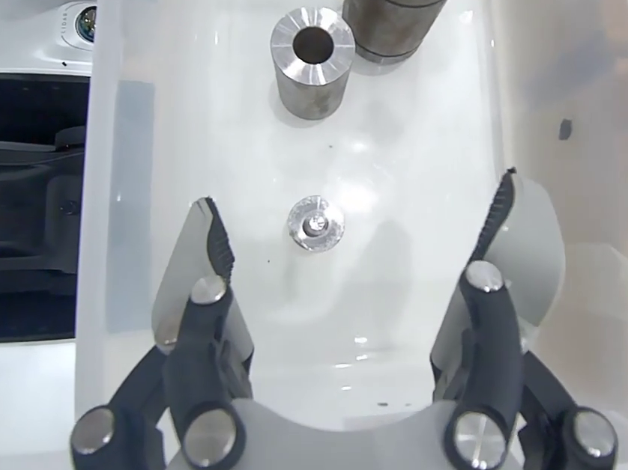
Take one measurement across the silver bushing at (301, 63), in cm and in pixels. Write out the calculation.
Physical size ≈ 3.5 cm
Edge pixels: (273, 63), (352, 63)
Apparent size = 352 - 273 = 79 px
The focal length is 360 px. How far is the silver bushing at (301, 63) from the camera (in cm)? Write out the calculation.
Depth = focal length * physical size / apparent size = 360 * 3.5 / 79 = 15.9 cm
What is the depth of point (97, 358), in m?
0.10
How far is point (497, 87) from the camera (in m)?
0.22
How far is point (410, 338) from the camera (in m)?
0.20
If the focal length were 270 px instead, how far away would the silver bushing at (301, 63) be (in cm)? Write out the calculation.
Depth = focal length * physical size / apparent size = 270 * 3.5 / 79 = 12.0 cm
